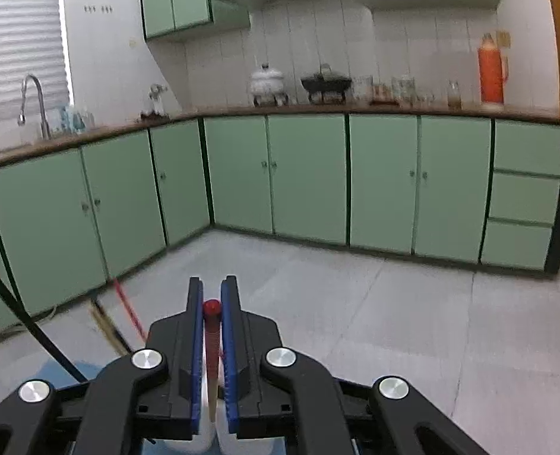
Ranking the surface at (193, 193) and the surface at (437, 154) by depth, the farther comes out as the surface at (193, 193).
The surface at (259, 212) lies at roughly 2.2 m from the camera.
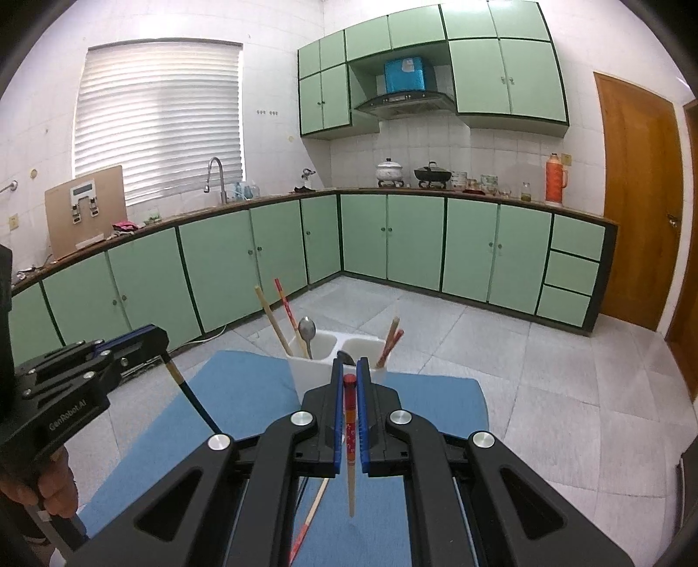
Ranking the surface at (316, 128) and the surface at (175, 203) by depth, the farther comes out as the surface at (316, 128).
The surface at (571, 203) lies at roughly 1.4 m from the camera.
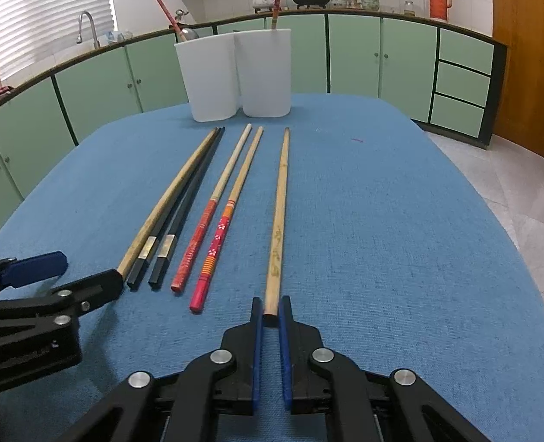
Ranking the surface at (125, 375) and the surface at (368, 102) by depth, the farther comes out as the surface at (368, 102).
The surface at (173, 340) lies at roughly 0.1 m from the camera.
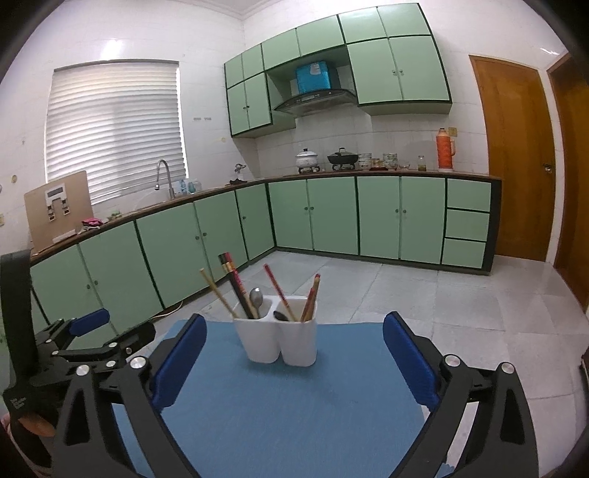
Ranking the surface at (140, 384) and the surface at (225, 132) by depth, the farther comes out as the surface at (225, 132).
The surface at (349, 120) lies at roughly 2.0 m from the camera.
